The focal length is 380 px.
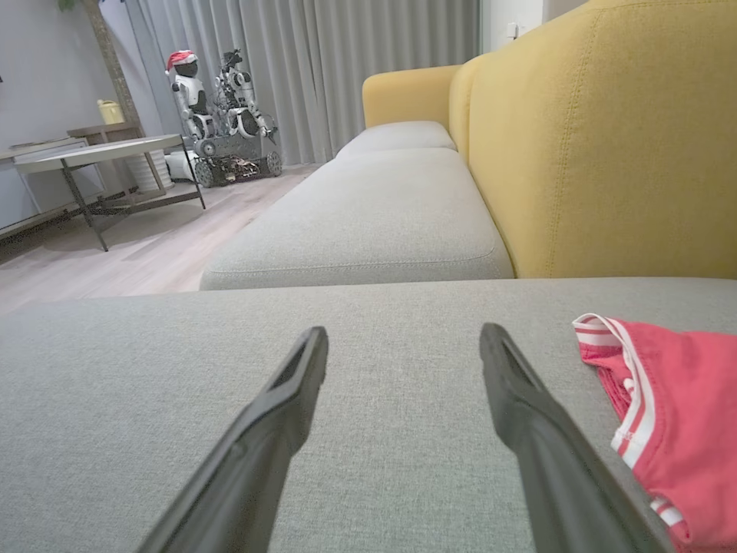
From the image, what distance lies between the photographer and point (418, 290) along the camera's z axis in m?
0.437

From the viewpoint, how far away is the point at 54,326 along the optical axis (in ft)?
1.565

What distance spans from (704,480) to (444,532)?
0.440 feet

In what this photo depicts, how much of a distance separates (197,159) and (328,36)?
5.055 ft

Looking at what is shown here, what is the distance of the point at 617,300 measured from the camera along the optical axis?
36.8 centimetres

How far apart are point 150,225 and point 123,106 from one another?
4.594 feet

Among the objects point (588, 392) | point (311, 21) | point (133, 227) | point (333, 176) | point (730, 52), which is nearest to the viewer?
point (588, 392)

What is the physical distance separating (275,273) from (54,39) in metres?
3.376

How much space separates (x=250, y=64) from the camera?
3597 millimetres

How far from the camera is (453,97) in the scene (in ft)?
7.099

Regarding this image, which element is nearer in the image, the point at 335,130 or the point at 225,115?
the point at 225,115

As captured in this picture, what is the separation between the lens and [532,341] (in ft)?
1.015

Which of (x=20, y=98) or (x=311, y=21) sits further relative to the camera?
(x=311, y=21)

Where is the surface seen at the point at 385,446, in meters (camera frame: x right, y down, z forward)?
(0.011, 0.109, 0.233)

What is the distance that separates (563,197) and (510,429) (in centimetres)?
50.0

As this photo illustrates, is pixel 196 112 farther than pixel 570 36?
Yes

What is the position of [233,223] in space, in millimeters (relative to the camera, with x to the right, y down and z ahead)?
(-752, -290, 2208)

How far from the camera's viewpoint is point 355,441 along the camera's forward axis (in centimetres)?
24.0

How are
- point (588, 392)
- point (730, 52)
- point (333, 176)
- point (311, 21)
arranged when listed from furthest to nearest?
1. point (311, 21)
2. point (333, 176)
3. point (730, 52)
4. point (588, 392)

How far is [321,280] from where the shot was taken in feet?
2.097

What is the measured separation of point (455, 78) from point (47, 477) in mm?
2320

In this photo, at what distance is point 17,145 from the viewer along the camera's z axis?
251.6 centimetres

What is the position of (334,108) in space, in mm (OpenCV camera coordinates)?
(-311, -1552, 3664)
